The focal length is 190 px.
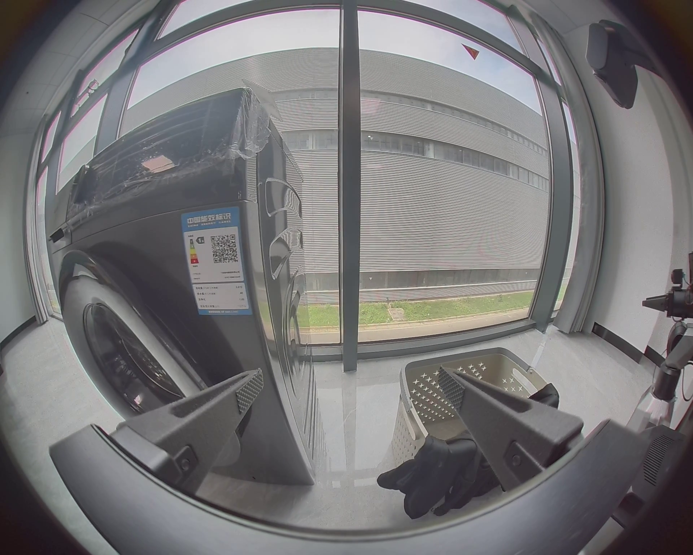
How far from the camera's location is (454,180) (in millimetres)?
776

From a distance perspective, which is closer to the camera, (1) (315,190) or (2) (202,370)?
(2) (202,370)

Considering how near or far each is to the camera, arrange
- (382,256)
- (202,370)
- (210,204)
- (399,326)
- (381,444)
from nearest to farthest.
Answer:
(210,204), (202,370), (381,444), (382,256), (399,326)

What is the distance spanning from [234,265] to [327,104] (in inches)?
34.60

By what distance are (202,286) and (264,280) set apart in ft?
0.224

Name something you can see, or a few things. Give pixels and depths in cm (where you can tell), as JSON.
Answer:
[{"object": "dark washing machine", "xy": [181, 289], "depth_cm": 16.5}, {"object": "beige laundry basket", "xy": [433, 369], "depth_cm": 45.6}, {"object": "black garment", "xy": [436, 477]}]

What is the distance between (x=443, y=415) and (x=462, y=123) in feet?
4.269

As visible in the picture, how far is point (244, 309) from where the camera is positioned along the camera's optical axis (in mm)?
179

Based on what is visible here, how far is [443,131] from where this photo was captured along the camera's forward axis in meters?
0.695

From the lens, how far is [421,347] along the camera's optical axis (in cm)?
95.6

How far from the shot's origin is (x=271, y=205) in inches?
8.65

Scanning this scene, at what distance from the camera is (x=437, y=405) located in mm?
506

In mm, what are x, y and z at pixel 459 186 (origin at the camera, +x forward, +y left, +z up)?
(787, -563, 449)

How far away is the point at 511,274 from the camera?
0.971m

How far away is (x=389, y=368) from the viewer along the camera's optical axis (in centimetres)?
86.7

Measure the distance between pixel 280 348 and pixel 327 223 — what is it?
2.053 ft

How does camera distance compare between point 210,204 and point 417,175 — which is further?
point 417,175

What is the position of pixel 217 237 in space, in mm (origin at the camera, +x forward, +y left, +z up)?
(154, 121, 38)
